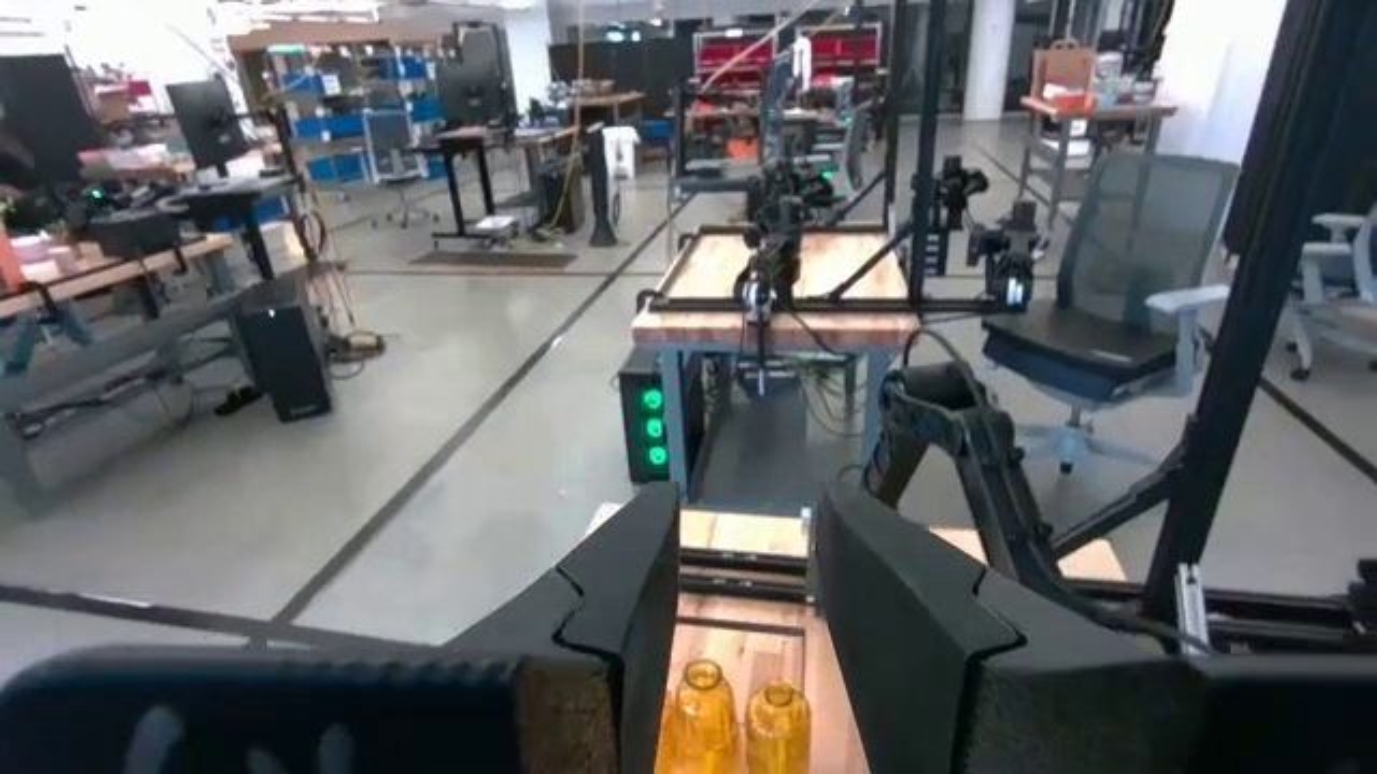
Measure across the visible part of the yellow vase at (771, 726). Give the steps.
True size: about 5.7 cm
Opposite edges: (747, 726), (810, 726)
Size in pixels = 810 - 747 = 63 px
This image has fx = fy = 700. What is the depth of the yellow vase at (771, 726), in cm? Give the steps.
Depth = focal length * true size / size in pixels = 700 * 5.7 / 63 = 63.3 cm
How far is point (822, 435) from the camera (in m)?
2.707
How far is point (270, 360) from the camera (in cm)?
338.2
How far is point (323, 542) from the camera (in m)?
2.566
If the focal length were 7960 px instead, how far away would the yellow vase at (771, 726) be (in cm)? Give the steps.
Depth = focal length * true size / size in pixels = 7960 * 5.7 / 63 = 720.2 cm
